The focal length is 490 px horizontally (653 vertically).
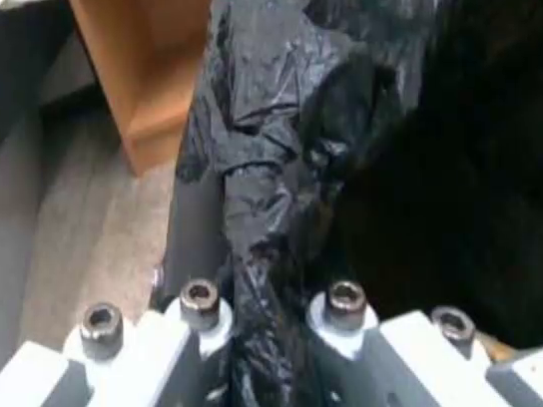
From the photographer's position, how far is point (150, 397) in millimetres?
76

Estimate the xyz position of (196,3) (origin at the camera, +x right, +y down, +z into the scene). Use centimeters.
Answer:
(-15.8, -31.2, 99.3)

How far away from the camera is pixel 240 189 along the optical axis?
4.35 inches

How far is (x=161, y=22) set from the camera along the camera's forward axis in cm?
100.5

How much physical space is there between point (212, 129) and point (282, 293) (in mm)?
37

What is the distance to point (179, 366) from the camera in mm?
85

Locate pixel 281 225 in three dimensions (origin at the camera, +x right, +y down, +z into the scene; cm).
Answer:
(0.2, 0.4, 10.7)

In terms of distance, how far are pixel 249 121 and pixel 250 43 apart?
0.016 m

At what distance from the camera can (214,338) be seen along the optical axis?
98 millimetres

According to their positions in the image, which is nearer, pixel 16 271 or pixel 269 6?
pixel 269 6

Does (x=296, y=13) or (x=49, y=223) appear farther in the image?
(x=49, y=223)

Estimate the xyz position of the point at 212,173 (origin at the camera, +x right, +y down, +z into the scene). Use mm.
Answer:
(-15, -6, 118)

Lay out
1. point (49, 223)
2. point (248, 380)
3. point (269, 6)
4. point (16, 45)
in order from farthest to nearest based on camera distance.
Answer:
1. point (49, 223)
2. point (16, 45)
3. point (269, 6)
4. point (248, 380)

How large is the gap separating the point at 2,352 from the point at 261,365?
0.602 m

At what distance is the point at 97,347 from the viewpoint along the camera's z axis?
9.0cm

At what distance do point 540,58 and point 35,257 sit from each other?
76.8 centimetres

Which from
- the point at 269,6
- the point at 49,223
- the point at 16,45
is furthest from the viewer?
the point at 49,223

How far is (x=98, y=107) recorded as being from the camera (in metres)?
1.098

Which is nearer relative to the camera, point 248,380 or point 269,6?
point 248,380

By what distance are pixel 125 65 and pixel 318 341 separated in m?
0.811

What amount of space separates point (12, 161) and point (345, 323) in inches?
31.84

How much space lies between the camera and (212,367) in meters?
0.097

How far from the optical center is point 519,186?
0.692ft
